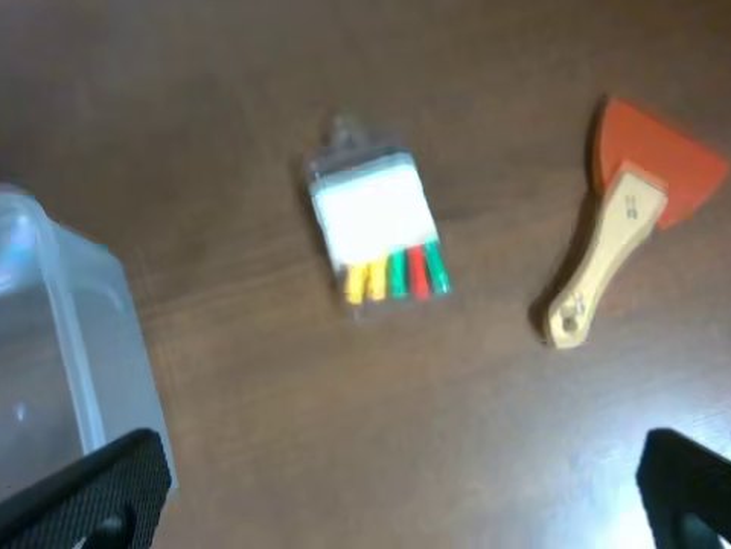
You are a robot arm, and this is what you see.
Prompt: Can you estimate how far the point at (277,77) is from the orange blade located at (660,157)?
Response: 282 millimeters

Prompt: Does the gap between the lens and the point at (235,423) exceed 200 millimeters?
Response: Yes

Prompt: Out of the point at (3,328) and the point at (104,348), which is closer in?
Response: The point at (104,348)

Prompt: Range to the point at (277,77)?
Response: 370 millimeters

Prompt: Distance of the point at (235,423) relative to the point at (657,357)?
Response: 282 millimeters

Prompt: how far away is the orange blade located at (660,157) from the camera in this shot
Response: 333 millimeters

